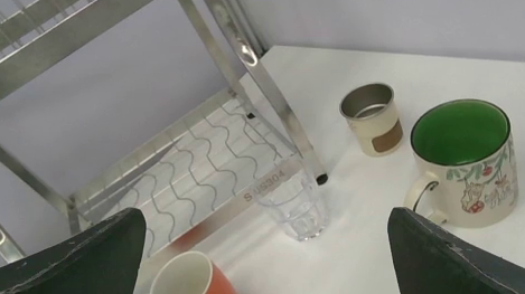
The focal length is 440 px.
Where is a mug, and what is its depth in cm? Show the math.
Position in the image: (461, 139)
Endpoints: (458, 225), (470, 99)
Size in the image = sqrt((470 - 458)^2 + (225 - 99)^2) = 127 px
Actual size: about 14.3 cm
Depth = focal length * actual size / size in the image = 440 * 14.3 / 127 = 49.5 cm
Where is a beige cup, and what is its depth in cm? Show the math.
Position in the image: (367, 107)
Endpoints: (359, 87), (391, 151)
Size in the image = sqrt((391 - 359)^2 + (151 - 87)^2) = 72 px
Actual size: about 10.4 cm
Depth = focal length * actual size / size in the image = 440 * 10.4 / 72 = 63.6 cm
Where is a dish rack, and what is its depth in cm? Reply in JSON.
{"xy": [188, 178], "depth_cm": 72.1}
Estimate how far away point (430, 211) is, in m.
0.53
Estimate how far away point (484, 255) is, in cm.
10.2
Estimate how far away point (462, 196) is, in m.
0.46
